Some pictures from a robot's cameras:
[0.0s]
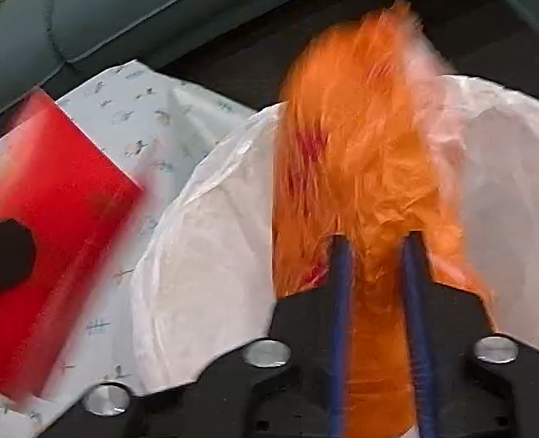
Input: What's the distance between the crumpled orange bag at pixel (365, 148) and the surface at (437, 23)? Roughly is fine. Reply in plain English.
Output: It comes to 965 millimeters.
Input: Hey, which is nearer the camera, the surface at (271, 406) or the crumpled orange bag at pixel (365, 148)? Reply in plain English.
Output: Should be the surface at (271, 406).
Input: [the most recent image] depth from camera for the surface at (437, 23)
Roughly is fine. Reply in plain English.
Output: 962 millimeters.
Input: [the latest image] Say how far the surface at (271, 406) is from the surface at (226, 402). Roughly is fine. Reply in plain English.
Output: ~8 millimeters
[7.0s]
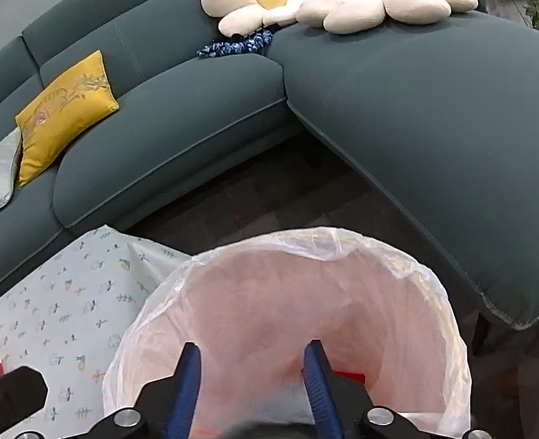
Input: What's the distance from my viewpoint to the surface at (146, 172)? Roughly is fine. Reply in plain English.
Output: Estimated at 813 millimeters.
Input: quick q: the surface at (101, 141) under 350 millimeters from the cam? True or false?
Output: false
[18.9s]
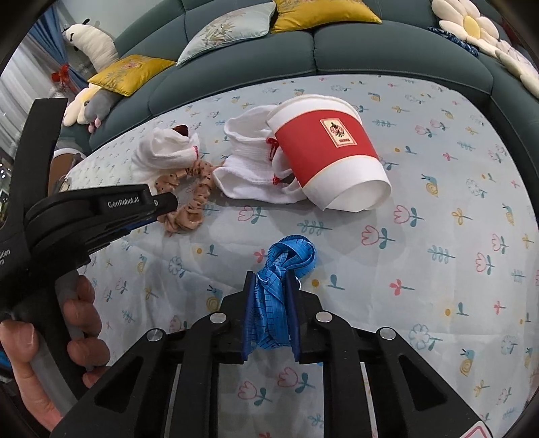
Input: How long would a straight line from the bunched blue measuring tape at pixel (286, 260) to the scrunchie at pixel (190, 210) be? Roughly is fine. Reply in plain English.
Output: That's roughly 98 millimeters.
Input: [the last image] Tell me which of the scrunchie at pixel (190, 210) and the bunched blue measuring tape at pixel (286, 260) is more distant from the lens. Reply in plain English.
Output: The scrunchie is more distant.
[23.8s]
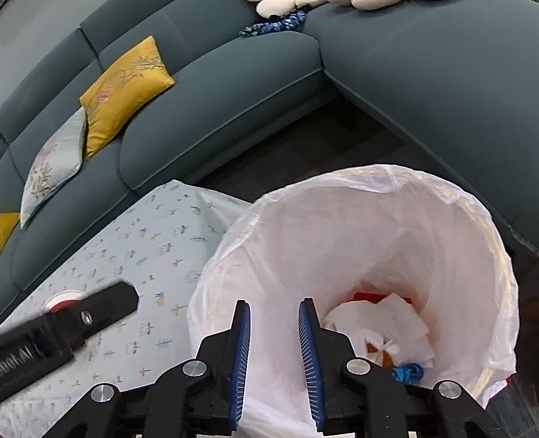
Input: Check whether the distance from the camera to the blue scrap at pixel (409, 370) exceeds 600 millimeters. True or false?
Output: false
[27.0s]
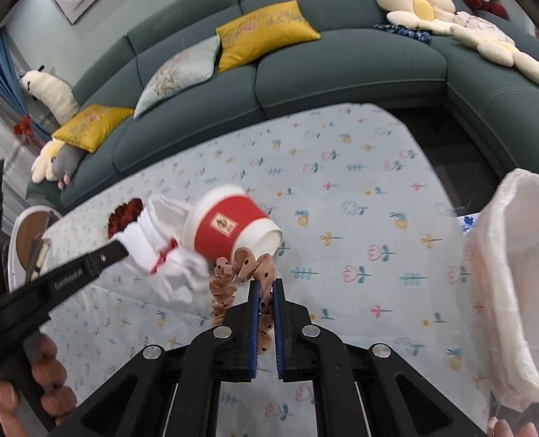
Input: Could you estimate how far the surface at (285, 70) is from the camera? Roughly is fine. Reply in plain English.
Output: Roughly 621 millimeters from the viewpoint.
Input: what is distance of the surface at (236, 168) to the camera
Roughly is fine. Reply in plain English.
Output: The surface at (236, 168) sits about 313 millimeters away.
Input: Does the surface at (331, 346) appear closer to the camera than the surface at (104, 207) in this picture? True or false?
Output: true
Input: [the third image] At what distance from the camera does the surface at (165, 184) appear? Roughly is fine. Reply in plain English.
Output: It's about 181 millimeters away.
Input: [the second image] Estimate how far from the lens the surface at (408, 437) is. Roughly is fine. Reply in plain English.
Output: The camera is 64 millimeters from the surface at (408, 437).
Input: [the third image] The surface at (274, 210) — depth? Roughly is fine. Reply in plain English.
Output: It's about 164 millimeters away.
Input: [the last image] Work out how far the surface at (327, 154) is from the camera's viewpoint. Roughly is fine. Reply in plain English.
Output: Roughly 270 millimeters.
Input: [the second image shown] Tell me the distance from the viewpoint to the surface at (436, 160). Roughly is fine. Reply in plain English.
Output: It's 421 millimeters away.
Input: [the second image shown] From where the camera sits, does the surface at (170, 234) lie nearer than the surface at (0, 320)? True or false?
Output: false
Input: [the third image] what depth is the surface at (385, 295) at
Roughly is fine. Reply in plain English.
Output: Depth: 113 millimeters.
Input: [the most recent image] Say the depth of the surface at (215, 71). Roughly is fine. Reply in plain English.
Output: The surface at (215, 71) sits about 774 millimeters away.
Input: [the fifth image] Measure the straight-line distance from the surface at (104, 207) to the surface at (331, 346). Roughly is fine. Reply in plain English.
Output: 544 millimeters
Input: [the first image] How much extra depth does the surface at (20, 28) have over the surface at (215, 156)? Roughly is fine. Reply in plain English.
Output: The gap is 559 millimeters.
